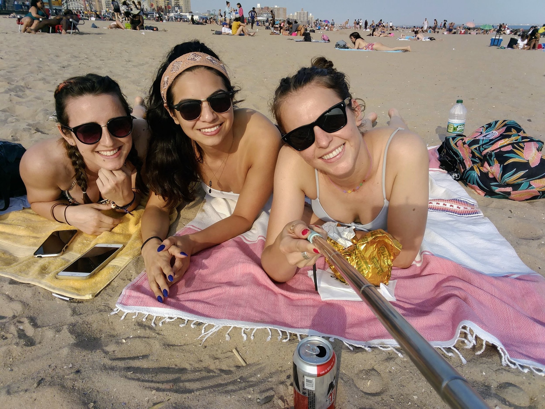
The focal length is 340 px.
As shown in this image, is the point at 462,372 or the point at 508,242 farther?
the point at 508,242

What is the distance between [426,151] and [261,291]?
1.45 m

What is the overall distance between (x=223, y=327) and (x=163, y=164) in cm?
151

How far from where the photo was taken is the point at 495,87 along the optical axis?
317 inches

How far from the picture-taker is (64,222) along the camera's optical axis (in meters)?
3.24

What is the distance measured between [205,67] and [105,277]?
1785 millimetres

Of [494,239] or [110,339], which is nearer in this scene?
[110,339]

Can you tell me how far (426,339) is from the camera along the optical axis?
2.02 meters

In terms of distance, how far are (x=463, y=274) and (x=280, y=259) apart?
4.38 ft

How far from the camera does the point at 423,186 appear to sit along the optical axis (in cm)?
218

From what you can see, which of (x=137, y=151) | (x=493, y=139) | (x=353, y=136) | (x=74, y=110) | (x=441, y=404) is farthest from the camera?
(x=493, y=139)

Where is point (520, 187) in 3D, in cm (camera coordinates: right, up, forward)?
(261, 17, 354)

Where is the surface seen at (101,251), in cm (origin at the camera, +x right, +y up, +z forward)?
(-146, -40, 287)

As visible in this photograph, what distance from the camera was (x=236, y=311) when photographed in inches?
87.4

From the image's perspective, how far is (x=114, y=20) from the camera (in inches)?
1181

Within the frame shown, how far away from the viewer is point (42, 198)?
3178mm

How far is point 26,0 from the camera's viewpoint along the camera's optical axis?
38.2 m

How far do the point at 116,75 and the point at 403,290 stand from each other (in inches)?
325

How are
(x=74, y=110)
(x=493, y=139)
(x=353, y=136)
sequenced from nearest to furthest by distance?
(x=353, y=136), (x=74, y=110), (x=493, y=139)

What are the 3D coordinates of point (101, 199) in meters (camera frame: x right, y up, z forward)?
(-1.74, 0.05, 3.41)

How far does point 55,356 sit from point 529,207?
430 cm

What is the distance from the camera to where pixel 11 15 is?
29547mm

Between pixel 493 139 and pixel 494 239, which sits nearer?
pixel 494 239
